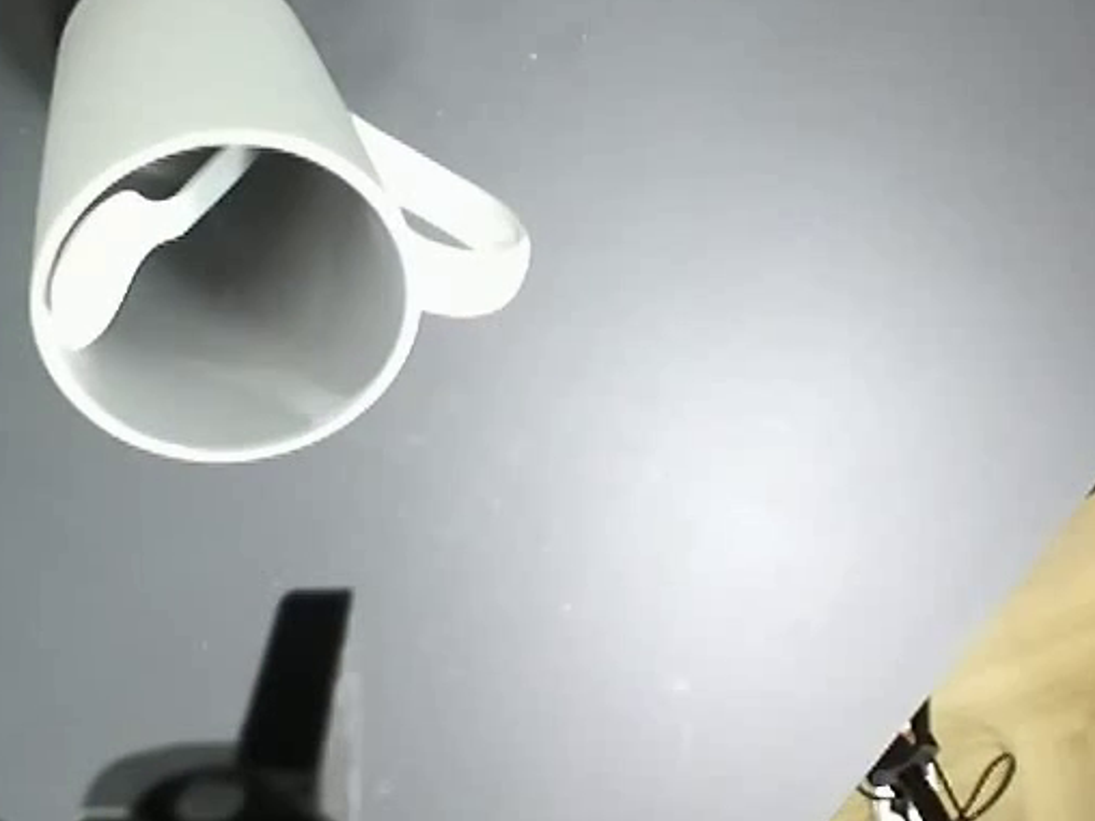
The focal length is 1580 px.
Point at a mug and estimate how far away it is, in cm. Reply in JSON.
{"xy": [240, 285], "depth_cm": 42.5}
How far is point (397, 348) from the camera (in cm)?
36.0
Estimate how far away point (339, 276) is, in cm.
39.8
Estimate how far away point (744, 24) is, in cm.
47.2
